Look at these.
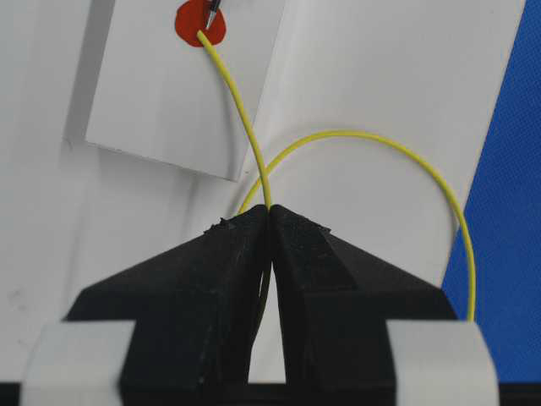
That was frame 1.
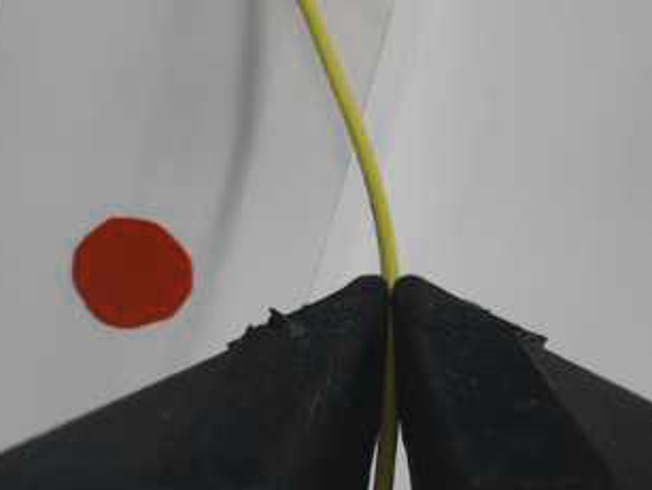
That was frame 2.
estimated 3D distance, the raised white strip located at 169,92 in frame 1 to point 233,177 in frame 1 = 0.036 meters.
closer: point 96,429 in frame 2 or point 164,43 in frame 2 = Point 96,429 in frame 2.
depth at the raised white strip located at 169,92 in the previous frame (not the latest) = 0.185 meters.
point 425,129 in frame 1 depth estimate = 0.210 meters.
